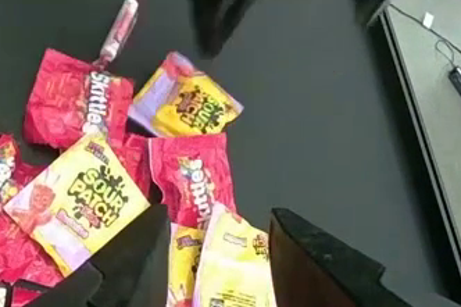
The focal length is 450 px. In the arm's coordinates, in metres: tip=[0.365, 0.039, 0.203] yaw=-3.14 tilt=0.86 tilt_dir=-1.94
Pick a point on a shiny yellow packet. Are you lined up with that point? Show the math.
Shiny yellow packet: pixel (235, 284)
Where the gripper would land if lowered vertically: (68, 299)
Gap right in the picture ≈ 0.111 m
Gap up in the picture ≈ 0.015 m
Picture right, in the arm's axes = (cos(yaw), sin(yaw)) = (cos(-3.14), sin(-3.14)) = (-1.000, -0.002)
Picture up, in the arm's axes = (-sin(yaw), cos(yaw)) = (0.002, -1.000)
Move = gap right * picture right + gap up * picture up = 0.111 * (-1.000, -0.002) + 0.015 * (0.002, -1.000) = (-0.111, -0.015) m
Target = tip + move = (0.365, 0.039) + (-0.111, -0.015) = (0.254, 0.024) m
Distance to move = sqrt((-0.111)^2 + (-0.015)^2) = 0.112 m
Lined up (within 0.02 m)? 0.112 >= 0.02, so no
